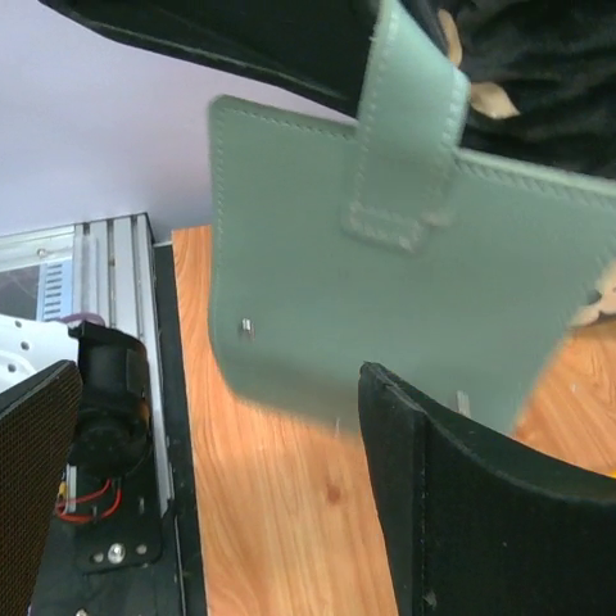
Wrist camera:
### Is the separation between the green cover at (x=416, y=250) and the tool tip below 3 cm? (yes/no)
No

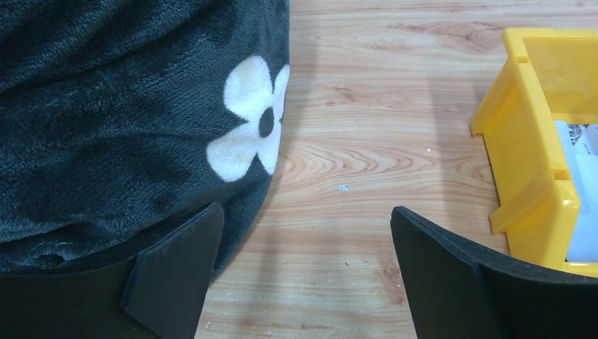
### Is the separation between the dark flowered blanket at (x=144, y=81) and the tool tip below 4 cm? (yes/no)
No

